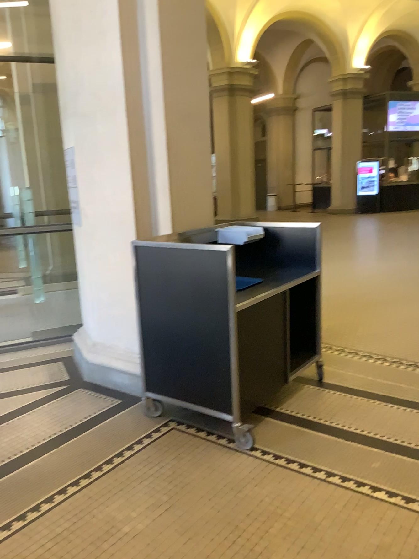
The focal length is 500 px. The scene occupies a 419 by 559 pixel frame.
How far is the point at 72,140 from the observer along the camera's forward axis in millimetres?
3741

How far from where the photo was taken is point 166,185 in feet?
11.7

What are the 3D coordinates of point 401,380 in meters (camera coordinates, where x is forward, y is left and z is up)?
(3.70, -1.42, -0.75)

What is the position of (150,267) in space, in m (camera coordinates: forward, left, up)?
(3.03, 0.36, 0.07)

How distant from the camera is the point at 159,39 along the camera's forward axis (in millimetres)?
3385

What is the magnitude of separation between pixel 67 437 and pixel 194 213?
5.96 ft

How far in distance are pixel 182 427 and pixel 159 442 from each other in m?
0.20

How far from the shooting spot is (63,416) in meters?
3.40

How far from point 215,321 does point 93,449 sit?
3.46 feet

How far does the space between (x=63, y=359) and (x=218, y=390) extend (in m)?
2.08

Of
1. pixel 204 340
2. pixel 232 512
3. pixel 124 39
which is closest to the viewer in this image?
pixel 232 512

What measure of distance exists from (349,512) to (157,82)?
2851 mm

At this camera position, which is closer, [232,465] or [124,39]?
[232,465]

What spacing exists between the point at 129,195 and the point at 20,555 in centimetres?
226

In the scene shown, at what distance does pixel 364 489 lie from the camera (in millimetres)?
2484

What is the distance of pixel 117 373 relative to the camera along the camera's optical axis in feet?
12.5

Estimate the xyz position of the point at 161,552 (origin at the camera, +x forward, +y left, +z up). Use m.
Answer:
(2.13, 0.20, -1.16)

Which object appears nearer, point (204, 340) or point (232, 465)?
point (232, 465)

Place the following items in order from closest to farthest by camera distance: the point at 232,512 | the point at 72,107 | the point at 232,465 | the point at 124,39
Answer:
the point at 232,512, the point at 232,465, the point at 124,39, the point at 72,107

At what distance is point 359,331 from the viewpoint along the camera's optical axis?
4.80m

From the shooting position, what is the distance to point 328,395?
3.54 meters

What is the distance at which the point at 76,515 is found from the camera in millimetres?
2393
